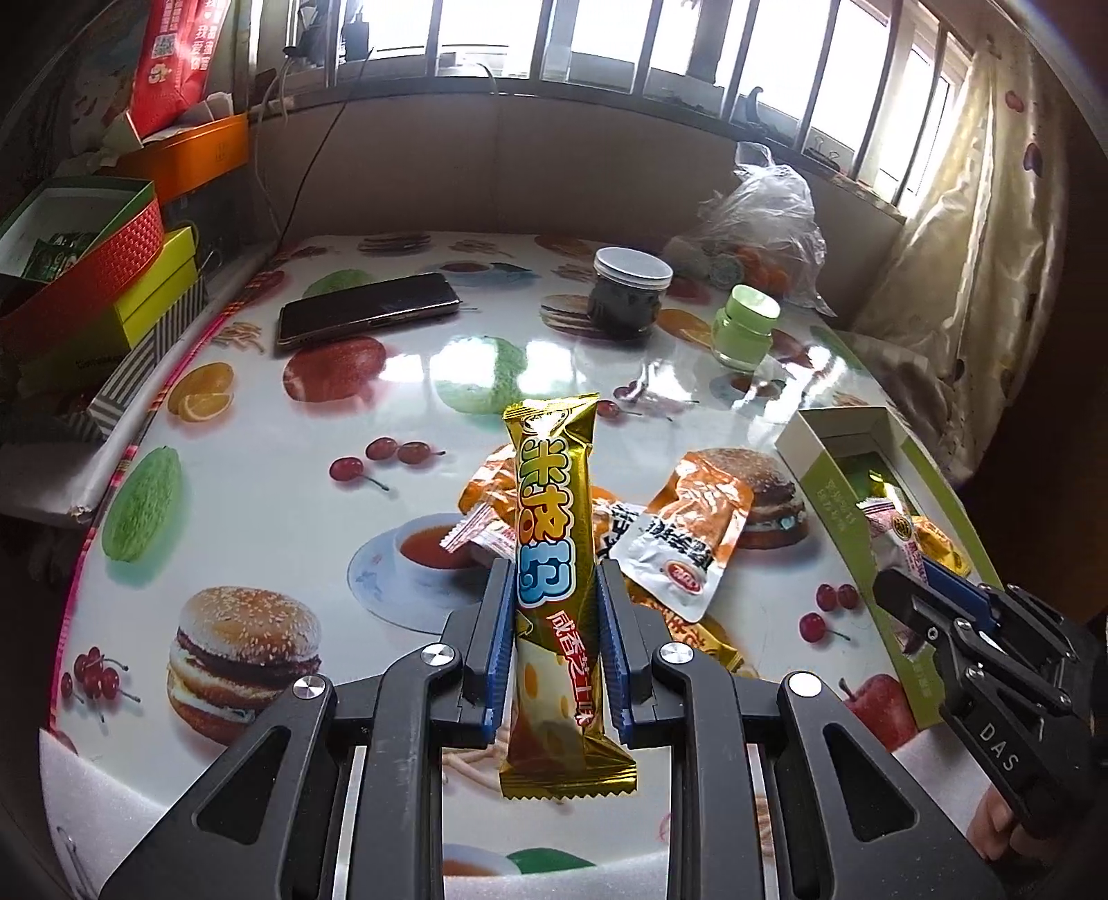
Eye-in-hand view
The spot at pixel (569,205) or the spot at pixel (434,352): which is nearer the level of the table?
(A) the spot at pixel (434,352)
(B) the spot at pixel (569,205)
A
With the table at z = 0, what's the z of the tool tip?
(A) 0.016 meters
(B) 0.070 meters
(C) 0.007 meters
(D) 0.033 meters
B
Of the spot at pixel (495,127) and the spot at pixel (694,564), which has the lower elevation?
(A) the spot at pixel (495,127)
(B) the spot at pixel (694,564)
B
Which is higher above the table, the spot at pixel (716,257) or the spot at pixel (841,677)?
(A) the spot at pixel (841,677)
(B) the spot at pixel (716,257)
B
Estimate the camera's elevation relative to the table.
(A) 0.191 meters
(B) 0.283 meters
A
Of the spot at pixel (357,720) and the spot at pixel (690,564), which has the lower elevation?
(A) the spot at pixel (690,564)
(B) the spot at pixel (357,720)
A
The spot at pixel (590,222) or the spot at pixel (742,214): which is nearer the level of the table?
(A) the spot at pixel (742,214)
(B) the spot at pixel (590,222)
B
